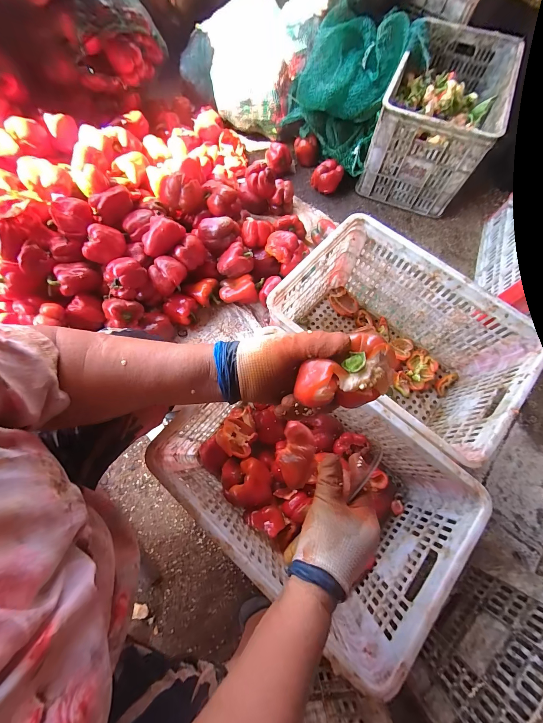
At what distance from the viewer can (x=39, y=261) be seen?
723 millimetres

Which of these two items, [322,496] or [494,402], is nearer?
[322,496]

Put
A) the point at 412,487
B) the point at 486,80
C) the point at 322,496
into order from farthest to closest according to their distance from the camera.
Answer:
the point at 486,80 > the point at 412,487 > the point at 322,496

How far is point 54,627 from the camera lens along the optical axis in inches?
6.92

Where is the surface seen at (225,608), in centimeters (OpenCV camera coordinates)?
(-10.9, 57.8, 64.6)

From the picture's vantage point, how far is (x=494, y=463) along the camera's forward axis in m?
0.760

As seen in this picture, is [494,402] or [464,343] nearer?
[494,402]

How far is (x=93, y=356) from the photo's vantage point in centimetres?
27.5

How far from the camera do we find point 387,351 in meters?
0.253

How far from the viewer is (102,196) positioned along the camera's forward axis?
2.506ft

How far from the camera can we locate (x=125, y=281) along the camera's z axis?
75.4 cm

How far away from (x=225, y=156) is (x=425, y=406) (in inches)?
44.25

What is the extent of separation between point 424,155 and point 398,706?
58.10 inches

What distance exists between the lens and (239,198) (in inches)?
35.72

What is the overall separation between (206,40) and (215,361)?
1.485m

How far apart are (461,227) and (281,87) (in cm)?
83.1

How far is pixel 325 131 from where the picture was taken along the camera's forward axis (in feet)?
3.319

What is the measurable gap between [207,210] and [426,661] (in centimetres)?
129.6

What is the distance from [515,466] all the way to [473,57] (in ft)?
4.537

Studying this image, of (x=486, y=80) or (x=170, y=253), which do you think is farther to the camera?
(x=486, y=80)

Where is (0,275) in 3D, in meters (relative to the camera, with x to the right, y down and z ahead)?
(-0.692, -0.221, 0.705)

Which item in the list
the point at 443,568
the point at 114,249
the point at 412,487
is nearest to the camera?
the point at 443,568

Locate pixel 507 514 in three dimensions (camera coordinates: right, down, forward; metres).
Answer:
(0.615, 0.397, 0.718)
